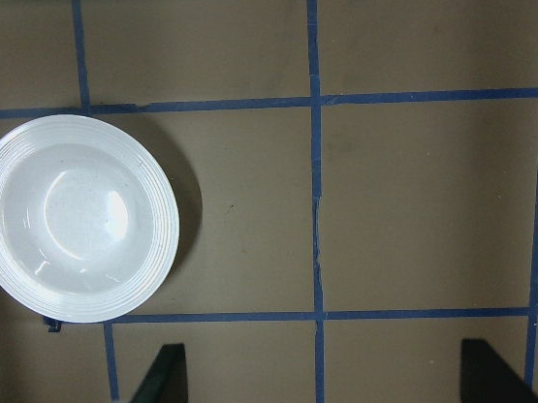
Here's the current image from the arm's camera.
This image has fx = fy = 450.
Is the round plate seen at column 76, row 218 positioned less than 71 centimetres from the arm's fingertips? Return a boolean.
true

